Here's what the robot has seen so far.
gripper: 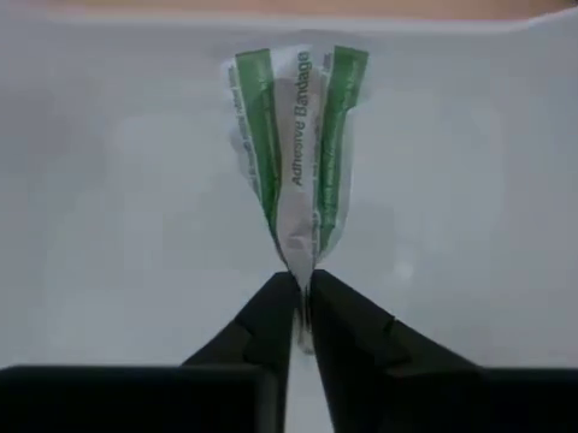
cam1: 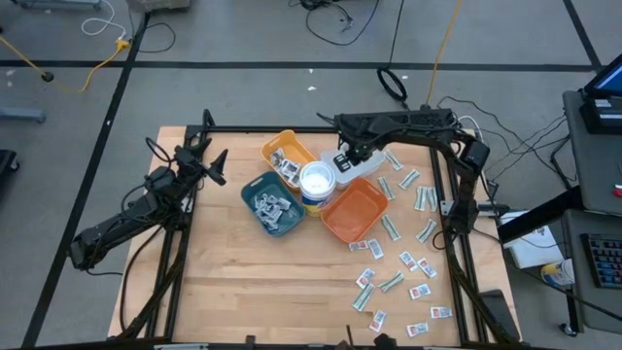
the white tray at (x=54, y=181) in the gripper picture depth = 13.9 cm.
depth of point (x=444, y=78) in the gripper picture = 14.4 cm.
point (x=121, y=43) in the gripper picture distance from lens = 13.4 cm.
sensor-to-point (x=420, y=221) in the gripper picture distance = 14.7 cm.
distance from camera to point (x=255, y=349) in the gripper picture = 6.2 cm.
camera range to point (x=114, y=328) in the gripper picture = 14.5 cm.
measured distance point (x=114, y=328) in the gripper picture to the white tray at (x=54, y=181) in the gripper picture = 6.0 cm.
